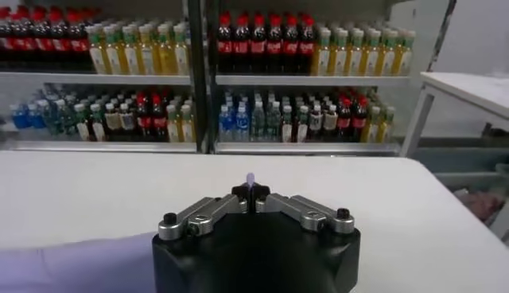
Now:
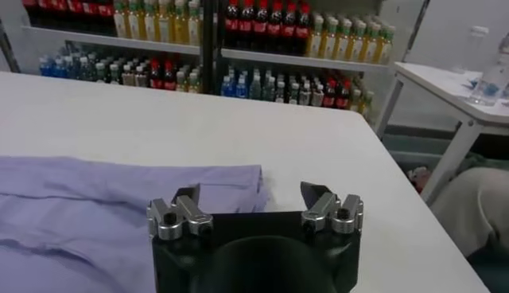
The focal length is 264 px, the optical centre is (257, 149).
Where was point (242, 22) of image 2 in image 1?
[237, 43]
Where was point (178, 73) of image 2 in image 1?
[168, 107]
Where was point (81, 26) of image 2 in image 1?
[54, 66]
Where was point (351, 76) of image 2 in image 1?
[364, 90]
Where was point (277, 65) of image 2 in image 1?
[281, 88]
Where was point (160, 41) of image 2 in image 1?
[145, 74]
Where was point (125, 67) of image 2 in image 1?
[108, 106]
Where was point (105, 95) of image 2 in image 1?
[42, 173]
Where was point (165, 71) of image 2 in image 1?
[153, 106]
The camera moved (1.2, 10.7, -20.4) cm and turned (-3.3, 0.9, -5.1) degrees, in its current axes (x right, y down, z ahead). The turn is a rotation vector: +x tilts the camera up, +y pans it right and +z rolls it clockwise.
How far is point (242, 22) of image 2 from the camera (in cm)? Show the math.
Match in image 1: (237, 43)
Lens distortion: small
Without the rotation = (237, 43) rotated by (3.3, -0.9, 5.1) degrees = (243, 23)
Parallax in x = 243 - 242 = 1 px, too small to triangulate
Depth ≈ 131.0 cm
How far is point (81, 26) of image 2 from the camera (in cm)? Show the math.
Match in image 1: (54, 66)
Lens distortion: small
Without the rotation = (54, 66) rotated by (3.3, -0.9, 5.1) degrees = (52, 29)
Parallax in x = 52 - 81 = -29 px
Pixels from centre = 52 - 257 = -205 px
Depth = (focal length × move right - pixels from centre × move ahead) / parallax = (264 × 1.2 - (-205) × (-20.4)) / (-29) = (316.8 - 4182) / (-29) = -3865.2 / (-29) = 133.3 cm
